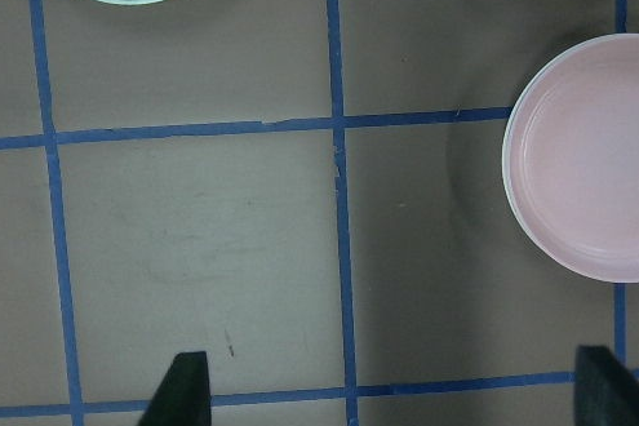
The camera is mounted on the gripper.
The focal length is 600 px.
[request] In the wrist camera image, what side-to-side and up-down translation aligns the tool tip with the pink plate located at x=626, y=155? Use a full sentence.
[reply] In its own frame, the gripper should go toward the pink plate by 22.6cm right and 1.2cm up.
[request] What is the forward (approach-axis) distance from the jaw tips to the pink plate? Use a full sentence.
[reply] Moving straight along its axis, the tool tip reaches the level of the pink plate after 35.1cm.
